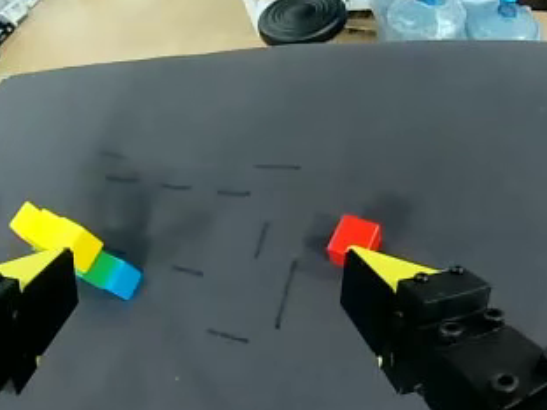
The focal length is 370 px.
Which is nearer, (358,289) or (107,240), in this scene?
(358,289)

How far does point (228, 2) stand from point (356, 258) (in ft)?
7.259

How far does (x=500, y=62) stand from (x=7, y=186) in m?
0.677

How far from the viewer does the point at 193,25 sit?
1917 millimetres

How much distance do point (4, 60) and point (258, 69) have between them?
3540 millimetres

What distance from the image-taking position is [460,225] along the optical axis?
272 millimetres

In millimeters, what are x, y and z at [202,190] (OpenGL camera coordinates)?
(-69, 14, -360)

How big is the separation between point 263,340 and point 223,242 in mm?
97

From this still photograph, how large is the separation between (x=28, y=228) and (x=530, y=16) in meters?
1.209

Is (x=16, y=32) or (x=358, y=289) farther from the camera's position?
(x=16, y=32)

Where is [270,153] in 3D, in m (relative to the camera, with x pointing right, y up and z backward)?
(-0.003, 0.051, -0.361)

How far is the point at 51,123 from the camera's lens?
506 millimetres

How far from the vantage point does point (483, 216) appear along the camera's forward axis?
269 mm

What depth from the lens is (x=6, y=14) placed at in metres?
2.889

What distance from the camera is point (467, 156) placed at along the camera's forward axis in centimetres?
29.8

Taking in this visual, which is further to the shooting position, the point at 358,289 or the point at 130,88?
the point at 130,88

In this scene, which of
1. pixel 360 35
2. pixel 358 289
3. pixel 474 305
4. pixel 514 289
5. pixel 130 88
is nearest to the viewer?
pixel 474 305

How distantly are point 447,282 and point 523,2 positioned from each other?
1700mm

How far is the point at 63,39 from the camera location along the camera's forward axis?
239.4 cm

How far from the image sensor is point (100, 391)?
274 millimetres

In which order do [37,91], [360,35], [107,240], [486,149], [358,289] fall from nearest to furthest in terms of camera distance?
[358,289]
[486,149]
[107,240]
[37,91]
[360,35]

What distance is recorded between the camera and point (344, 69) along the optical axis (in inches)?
15.37

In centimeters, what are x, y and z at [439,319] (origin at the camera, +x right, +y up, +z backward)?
(3.7, -2.7, -7.5)
